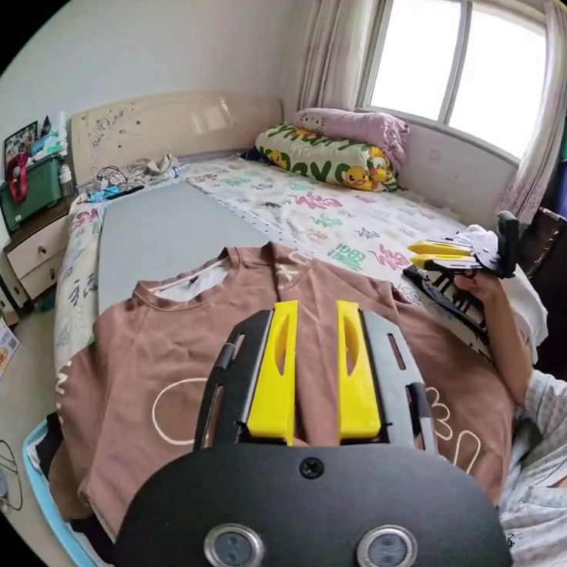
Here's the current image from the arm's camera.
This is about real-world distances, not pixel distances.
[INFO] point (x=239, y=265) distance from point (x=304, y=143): 54.7 inches.
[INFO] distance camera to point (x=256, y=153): 70.6 inches.
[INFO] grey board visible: YES.
